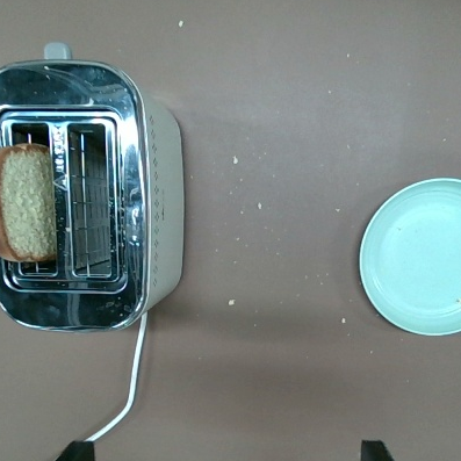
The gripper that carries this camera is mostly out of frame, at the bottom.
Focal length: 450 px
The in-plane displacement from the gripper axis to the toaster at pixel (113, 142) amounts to 0.12 m left and 0.16 m up.
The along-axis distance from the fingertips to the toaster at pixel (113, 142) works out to 0.25 m.
